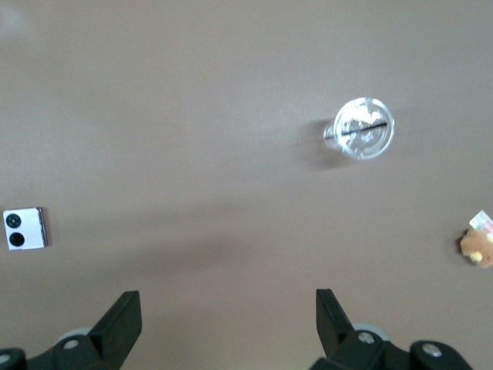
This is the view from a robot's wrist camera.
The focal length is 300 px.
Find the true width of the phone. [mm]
80 mm
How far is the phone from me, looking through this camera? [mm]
618 mm
